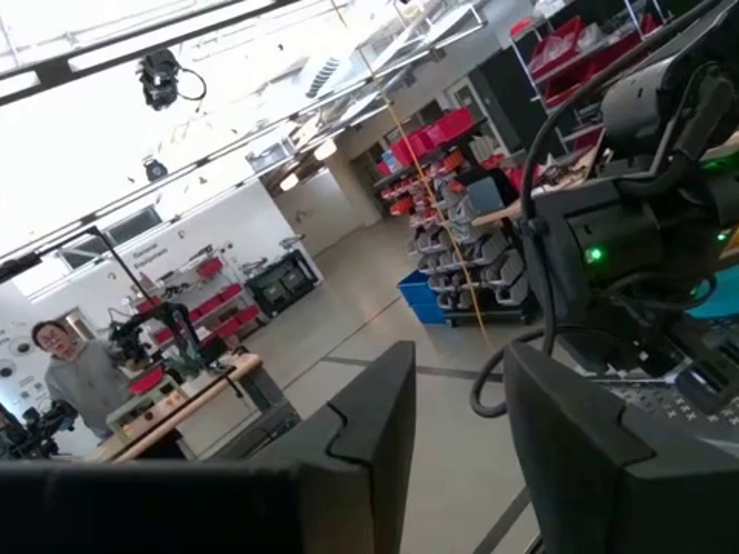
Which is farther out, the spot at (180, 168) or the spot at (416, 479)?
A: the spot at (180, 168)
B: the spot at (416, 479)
A
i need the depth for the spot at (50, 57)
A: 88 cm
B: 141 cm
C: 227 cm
C
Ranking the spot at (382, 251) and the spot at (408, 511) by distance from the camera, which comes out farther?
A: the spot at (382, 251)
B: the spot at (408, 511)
A
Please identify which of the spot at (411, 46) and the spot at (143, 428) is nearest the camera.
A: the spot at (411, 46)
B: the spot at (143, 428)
B
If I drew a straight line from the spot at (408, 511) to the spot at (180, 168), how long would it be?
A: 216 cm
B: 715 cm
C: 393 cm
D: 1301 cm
C
